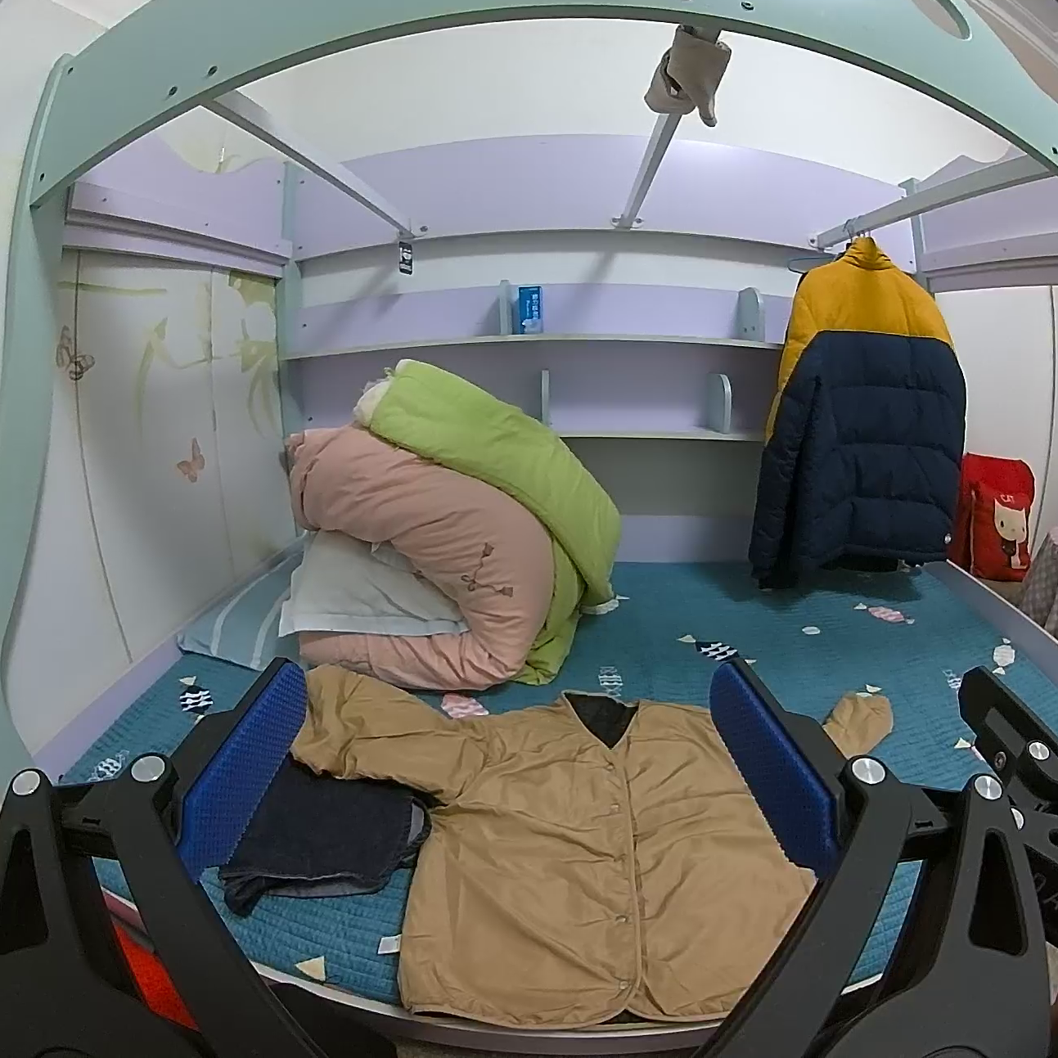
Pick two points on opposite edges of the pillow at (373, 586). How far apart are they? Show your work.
True size ≈ 16.6 cm
Opposite edges: (373, 544), (373, 634)
Size in pixels = 634 − 544 = 90 px
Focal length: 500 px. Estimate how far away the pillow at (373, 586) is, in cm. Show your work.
Distance = focal length × true size ÷ size in pixels = 500 × 16.6 ÷ 90 = 92.2 cm
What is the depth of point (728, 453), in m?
1.28
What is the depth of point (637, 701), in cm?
82.3
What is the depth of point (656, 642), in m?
1.00
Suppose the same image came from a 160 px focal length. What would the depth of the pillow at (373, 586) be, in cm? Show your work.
Distance = focal length × true size ÷ size in pixels = 160 × 16.6 ÷ 90 = 29.5 cm
